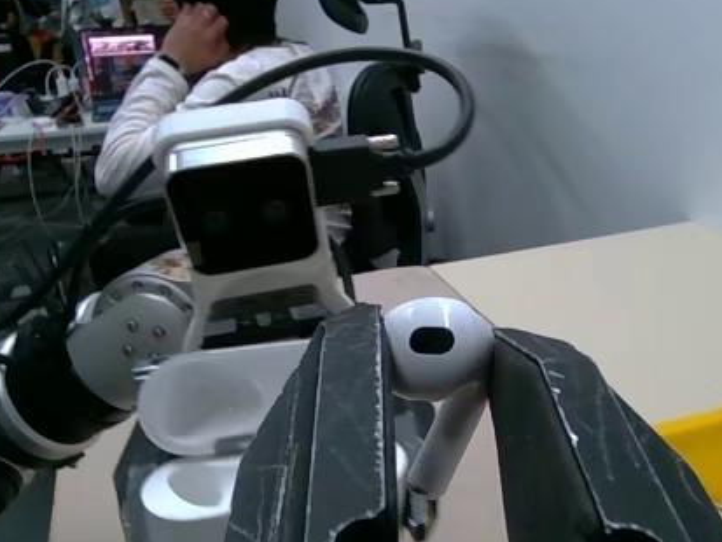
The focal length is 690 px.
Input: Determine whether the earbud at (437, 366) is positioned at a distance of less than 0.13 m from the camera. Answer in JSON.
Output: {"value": true}
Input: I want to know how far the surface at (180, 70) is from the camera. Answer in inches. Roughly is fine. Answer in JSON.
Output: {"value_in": 47}
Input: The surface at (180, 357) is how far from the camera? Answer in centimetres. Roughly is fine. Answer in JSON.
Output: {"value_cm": 19}
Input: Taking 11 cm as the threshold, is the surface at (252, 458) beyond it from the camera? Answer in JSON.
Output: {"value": false}
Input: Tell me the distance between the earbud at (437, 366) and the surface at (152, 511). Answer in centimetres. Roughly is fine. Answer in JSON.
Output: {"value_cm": 9}
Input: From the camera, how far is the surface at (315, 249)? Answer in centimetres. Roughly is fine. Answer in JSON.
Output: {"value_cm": 21}
